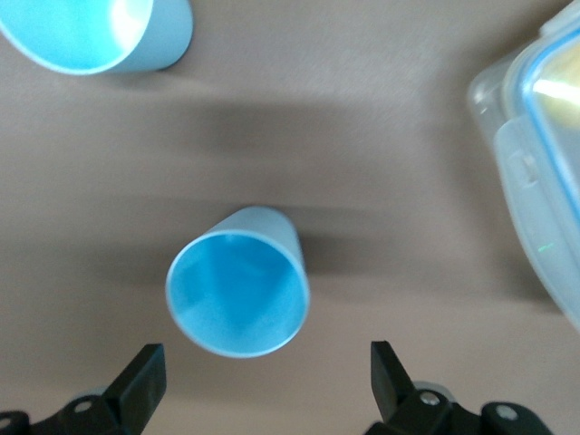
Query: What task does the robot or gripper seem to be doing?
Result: It seems to be approaching a blue cup to pick it up.
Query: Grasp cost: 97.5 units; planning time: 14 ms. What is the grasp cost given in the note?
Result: The grasp cost is 97.5 units.
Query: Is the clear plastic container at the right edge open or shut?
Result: Shut
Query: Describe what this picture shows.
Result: A black two-fingered gripper is above a plain grayish-beige surface with two light blue cups and a clear plastic container with a blue-edged lid.
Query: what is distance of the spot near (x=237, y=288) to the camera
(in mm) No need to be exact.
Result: 252 mm
